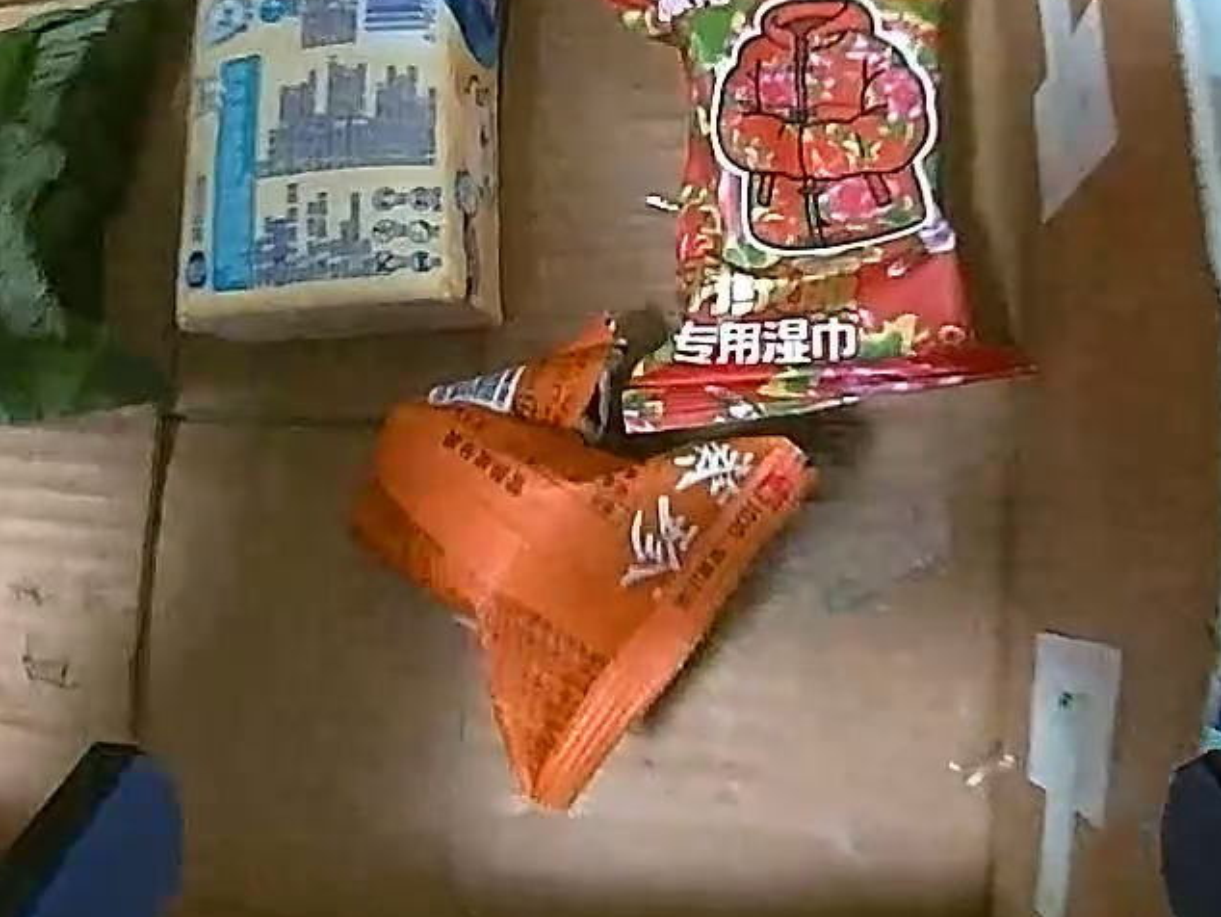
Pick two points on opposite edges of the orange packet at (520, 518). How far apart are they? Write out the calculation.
True span ≈ 7.0 cm
Edge pixels: (387, 420), (696, 647)
Span in the image = √((696 - 387)² + (647 - 420)²) = 383 px
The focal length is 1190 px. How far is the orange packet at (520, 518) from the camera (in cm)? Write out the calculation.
Distance from the camera = focal length × true span / span in the image = 1190 × 7.0 / 383 = 21.7 cm
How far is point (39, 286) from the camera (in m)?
0.223
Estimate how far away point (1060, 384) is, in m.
0.214
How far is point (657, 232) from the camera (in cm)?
26.1
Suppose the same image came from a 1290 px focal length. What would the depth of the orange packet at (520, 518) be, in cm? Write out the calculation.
Distance from the camera = focal length × true span / span in the image = 1290 × 7.0 / 383 = 23.6 cm
